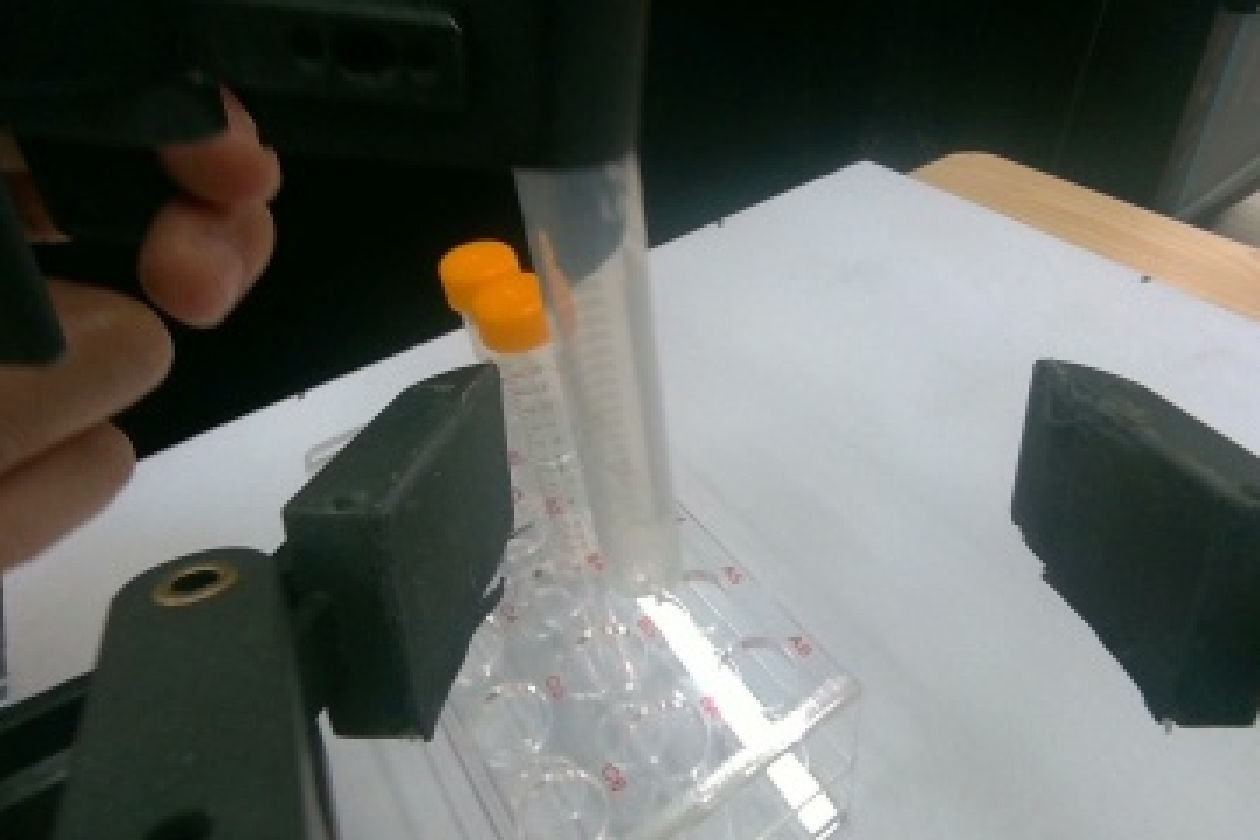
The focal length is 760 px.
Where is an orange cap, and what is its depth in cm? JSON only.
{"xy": [505, 309], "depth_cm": 18.5}
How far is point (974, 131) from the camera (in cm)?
136.5
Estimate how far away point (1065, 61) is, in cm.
118.3
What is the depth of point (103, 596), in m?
0.277
